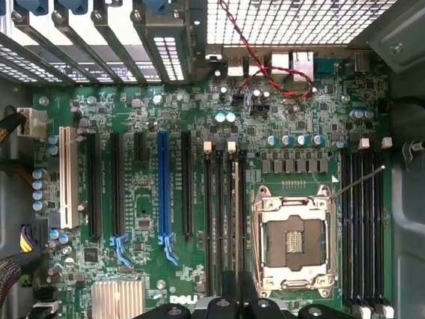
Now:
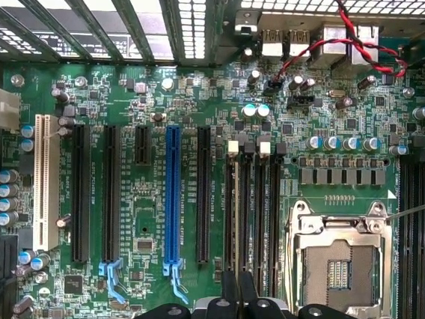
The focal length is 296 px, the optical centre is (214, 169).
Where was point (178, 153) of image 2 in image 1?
[167, 152]
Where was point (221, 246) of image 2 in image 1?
[203, 222]
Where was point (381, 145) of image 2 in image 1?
[325, 141]
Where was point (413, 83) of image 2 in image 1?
[349, 91]
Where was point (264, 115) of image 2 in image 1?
[232, 121]
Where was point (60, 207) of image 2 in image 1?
[79, 195]
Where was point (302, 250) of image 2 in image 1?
[265, 224]
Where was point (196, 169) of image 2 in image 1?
[181, 164]
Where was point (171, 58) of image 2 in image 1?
[159, 79]
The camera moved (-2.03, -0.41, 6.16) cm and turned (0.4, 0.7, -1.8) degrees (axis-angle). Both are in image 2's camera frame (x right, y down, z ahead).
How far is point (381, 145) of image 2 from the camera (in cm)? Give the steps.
Match in image 1: (325, 141)
Lens distortion: small
With the camera's turn undone = (325, 141) rotated by (-0.4, -0.7, 1.8) degrees = (322, 147)
Parallax in x = 322 - 381 = -59 px
Pixels from centre = 322 - 214 = 108 px
Depth = (focal length * move right - pixels from centre * move ahead) / parallax = (296 * (-2.03) - 108 * 6.16) / (-59) = (-600.88 - 665.28) / (-59) = -1266.16 / (-59) = 21.5 cm
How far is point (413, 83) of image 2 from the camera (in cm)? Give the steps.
Match in image 1: (349, 91)
Lens distortion: small
With the camera's turn undone = (349, 91) rotated by (-0.4, -0.7, 1.8) degrees = (347, 98)
Parallax in x = 347 - 413 = -66 px
Pixels from centre = 347 - 214 = 133 px
Depth = (focal length * move right - pixels from centre * move ahead) / parallax = (296 * (-2.03) - 133 * 6.16) / (-66) = (-600.88 - 819.28) / (-66) = -1420.16 / (-66) = 21.5 cm
